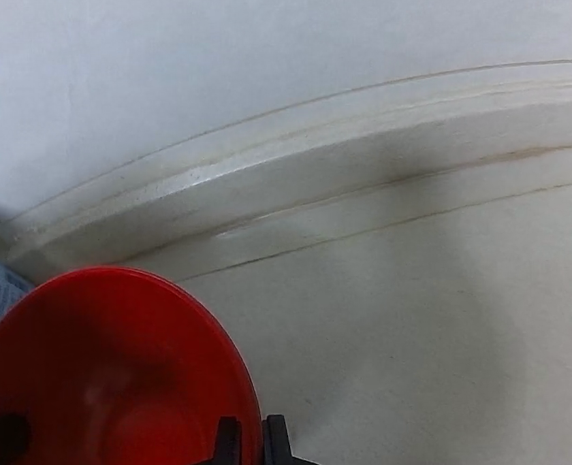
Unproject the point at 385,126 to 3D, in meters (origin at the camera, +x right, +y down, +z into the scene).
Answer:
(0.054, -0.059, 0.221)

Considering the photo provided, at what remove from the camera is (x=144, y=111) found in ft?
0.65

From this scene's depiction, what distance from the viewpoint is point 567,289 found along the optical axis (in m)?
0.19

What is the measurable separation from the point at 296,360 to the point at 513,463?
4.73 inches

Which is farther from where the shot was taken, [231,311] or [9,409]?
[231,311]

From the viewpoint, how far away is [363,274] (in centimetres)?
22.1

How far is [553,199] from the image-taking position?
0.22 meters

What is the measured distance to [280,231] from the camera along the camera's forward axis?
24.8 cm

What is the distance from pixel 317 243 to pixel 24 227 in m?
0.18

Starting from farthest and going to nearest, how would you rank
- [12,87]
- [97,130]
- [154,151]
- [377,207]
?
[377,207], [154,151], [97,130], [12,87]

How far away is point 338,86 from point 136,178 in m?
0.12

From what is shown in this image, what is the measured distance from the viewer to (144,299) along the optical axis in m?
0.14

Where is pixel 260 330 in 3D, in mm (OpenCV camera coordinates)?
(-13, 51, 216)

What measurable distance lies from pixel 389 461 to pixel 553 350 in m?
0.10

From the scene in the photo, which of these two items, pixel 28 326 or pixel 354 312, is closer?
pixel 28 326

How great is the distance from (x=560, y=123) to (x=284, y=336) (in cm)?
22.1

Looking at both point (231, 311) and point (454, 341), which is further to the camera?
point (231, 311)

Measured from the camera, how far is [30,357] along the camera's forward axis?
141 millimetres

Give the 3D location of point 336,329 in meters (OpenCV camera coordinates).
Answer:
(0.026, 0.049, 0.207)

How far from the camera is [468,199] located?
0.765ft

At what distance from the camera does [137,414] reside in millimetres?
147

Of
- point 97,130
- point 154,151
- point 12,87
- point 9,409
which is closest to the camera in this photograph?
point 9,409

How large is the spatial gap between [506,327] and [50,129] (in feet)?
0.82
